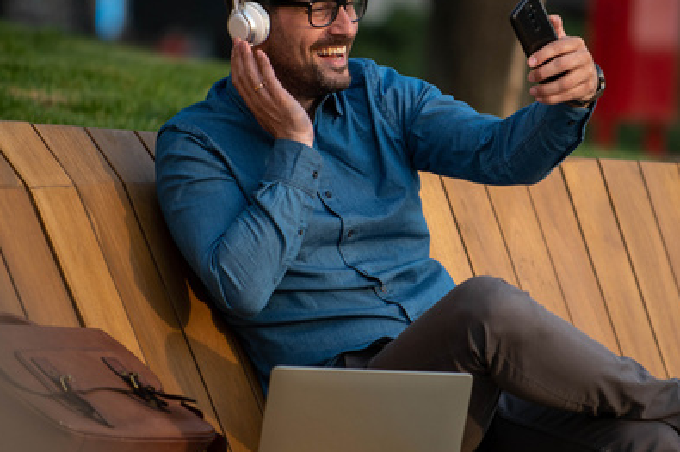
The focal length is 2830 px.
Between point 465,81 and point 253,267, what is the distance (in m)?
9.31

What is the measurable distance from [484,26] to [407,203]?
8440 mm

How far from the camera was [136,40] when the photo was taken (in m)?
34.1

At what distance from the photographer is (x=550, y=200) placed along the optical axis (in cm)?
872

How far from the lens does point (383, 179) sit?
7.34m

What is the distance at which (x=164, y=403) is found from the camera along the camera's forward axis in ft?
19.9

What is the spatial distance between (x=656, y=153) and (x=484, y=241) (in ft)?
40.4

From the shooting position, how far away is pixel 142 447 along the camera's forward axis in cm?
577

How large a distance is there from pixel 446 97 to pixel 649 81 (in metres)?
12.6

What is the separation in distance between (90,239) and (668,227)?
2604mm

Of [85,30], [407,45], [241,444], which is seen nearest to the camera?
[241,444]

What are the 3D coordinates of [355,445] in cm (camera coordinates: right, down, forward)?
(3, 45, 583)

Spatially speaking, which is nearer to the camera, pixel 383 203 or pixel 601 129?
pixel 383 203

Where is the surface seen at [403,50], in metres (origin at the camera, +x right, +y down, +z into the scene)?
(0.64, -1.78, 28.69)

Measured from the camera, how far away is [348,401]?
5728 millimetres

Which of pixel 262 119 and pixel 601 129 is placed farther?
pixel 601 129

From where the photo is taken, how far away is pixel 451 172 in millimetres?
7427

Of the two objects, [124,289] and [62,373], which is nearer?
[62,373]

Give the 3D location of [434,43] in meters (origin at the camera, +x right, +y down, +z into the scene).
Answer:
(0.53, -1.03, 15.97)

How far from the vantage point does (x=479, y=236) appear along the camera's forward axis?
8406mm

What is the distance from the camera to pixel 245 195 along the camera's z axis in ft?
22.8

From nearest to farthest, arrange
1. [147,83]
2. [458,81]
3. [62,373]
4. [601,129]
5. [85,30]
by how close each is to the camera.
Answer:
1. [62,373]
2. [147,83]
3. [458,81]
4. [601,129]
5. [85,30]

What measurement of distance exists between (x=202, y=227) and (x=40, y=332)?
0.76m
